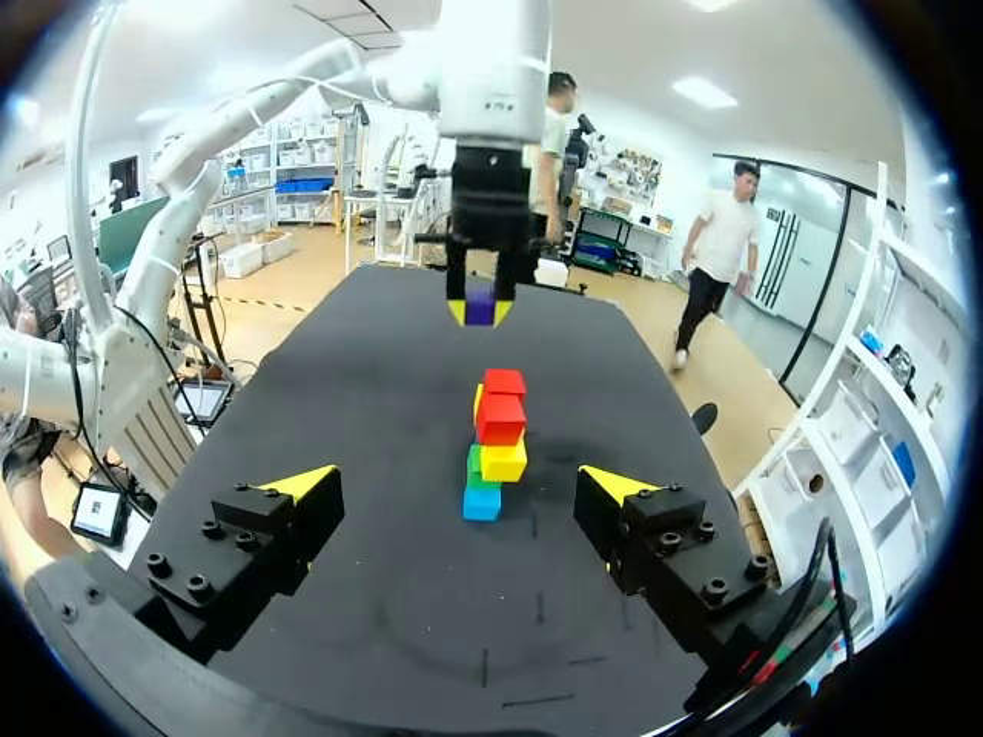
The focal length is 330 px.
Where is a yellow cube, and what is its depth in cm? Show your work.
Location: (503, 461)
Endpoints: (481, 465), (526, 456)
Apparent size = √((526 − 481)² + (465 − 456)²) = 46 px
True size ≈ 3.6 cm
Distance = focal length × true size ÷ apparent size = 330 × 3.6 ÷ 46 = 25.8 cm
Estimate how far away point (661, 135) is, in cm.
329.9
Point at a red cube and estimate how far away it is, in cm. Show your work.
Location: (499, 410)
Endpoints: (500, 393), (500, 444)
Apparent size = 444 − 393 = 51 px
True size ≈ 3.9 cm
Distance = focal length × true size ÷ apparent size = 330 × 3.9 ÷ 51 = 25.2 cm
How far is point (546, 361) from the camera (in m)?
0.52
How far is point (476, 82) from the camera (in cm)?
18.6
